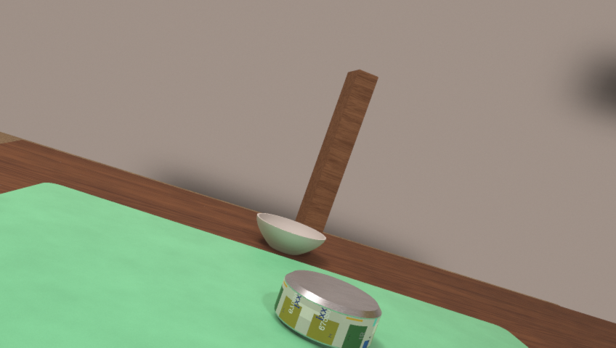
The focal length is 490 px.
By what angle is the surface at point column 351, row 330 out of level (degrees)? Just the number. 90
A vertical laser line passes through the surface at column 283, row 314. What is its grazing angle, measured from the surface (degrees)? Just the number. 0
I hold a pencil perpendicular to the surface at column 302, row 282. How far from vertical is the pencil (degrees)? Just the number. 1
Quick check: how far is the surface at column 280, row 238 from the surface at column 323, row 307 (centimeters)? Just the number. 25.1
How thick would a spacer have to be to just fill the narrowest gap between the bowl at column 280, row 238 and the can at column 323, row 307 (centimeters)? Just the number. 16.0
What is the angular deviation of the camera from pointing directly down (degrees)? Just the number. 87
